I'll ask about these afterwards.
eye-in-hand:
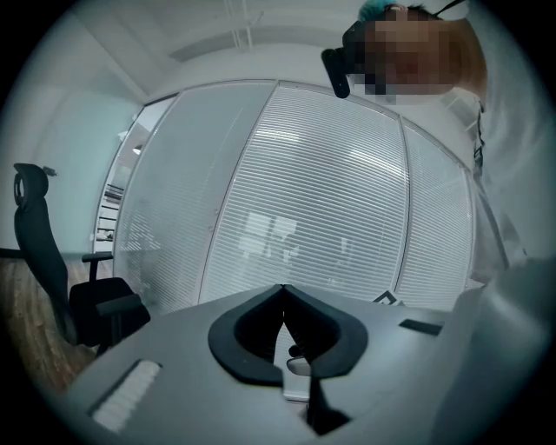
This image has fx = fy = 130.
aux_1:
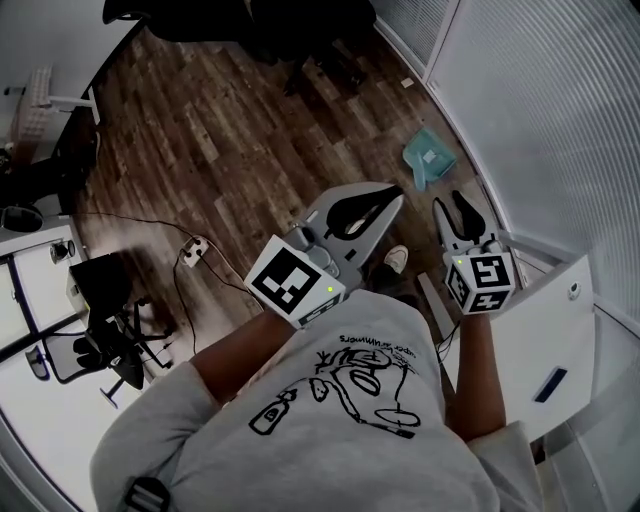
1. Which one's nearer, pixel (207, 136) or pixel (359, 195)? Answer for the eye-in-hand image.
pixel (359, 195)
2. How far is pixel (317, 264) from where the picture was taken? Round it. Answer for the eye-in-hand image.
approx. 64cm
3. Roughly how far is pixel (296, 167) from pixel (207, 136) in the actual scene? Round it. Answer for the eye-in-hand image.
approx. 70cm
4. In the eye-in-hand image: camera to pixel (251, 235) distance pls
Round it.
approx. 68cm
